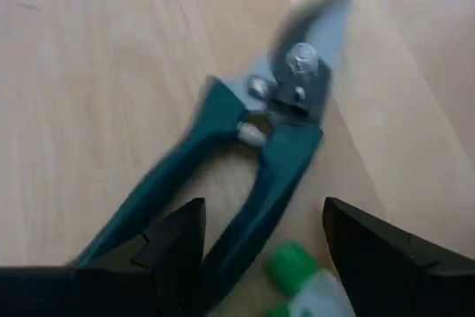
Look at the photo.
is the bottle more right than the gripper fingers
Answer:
Yes.
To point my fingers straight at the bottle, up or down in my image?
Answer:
Down.
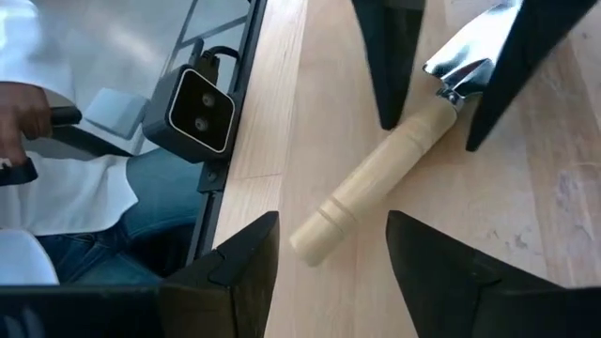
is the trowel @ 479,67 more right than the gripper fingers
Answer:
Yes.
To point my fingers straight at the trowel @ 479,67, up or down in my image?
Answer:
Up.
